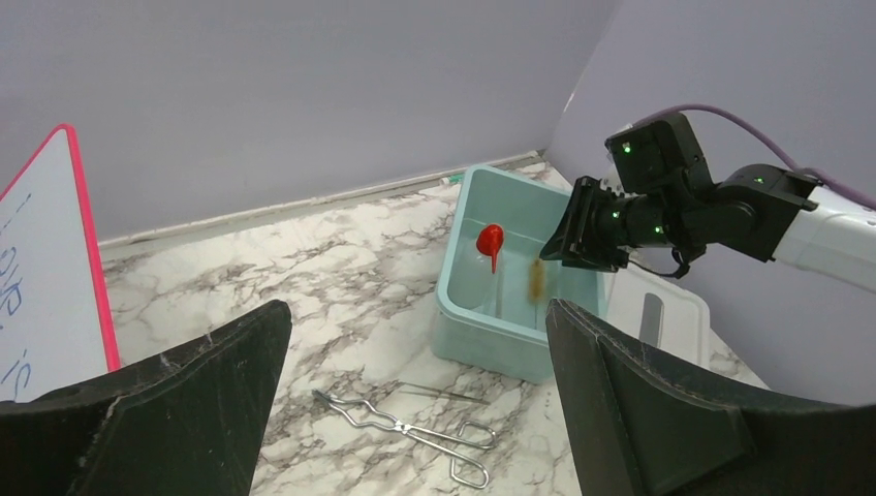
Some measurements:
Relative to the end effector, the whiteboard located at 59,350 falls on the left.
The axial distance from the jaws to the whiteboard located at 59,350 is 0.074 meters.
